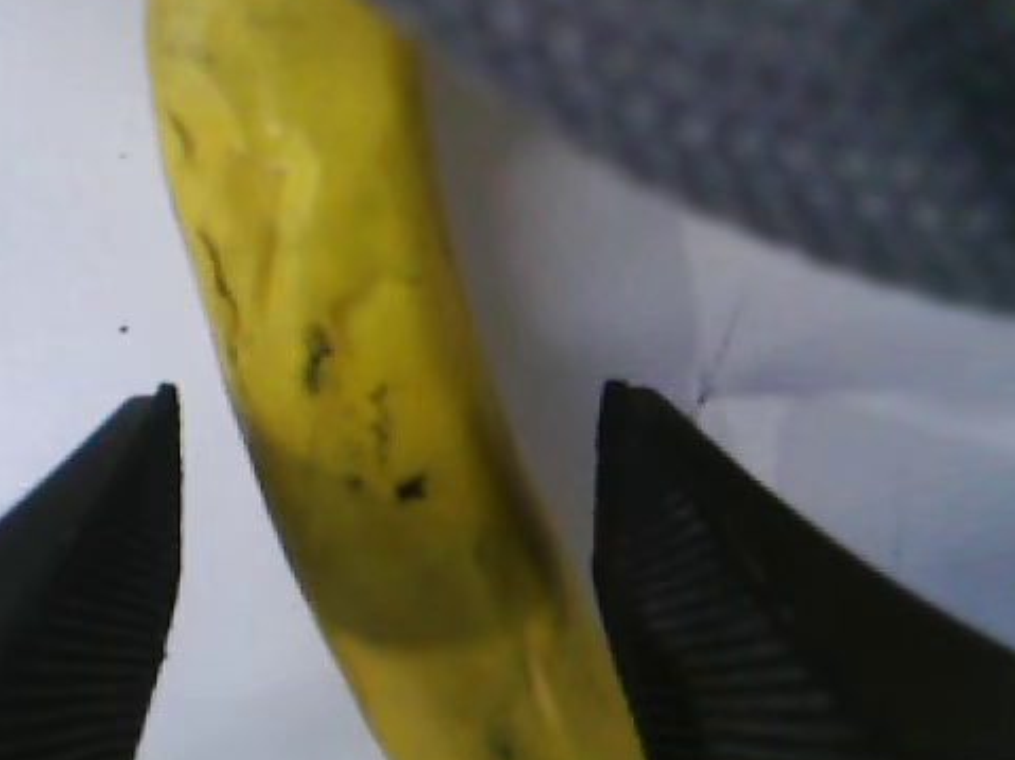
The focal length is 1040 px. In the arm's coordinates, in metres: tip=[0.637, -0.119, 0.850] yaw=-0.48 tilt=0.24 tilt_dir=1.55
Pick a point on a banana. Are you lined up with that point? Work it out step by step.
Banana: at (346, 407)
Where the gripper would land: (382, 456)
Error right in the picture ≈ -0.004 m
Error up in the picture ≈ 0.009 m
Picture right, in the arm's axes = (cos(yaw), sin(yaw)) = (cos(-0.48), sin(-0.48)) = (0.887, -0.462)
Picture up, in the arm's axes = (-sin(yaw), cos(yaw)) = (0.462, 0.887)
Move = error right · picture right + error up · picture up = -0.004 · (0.887, -0.462) + 0.009 · (0.462, 0.887) = (0.001, 0.010) m
New position = tip + move = (0.637, -0.119) + (0.001, 0.010) = (0.638, -0.109) m
Length of the move = √(0.001² + 0.010²) = 0.010 m
Lined up (within 0.02 m)? 0.010 < 0.02, so yes
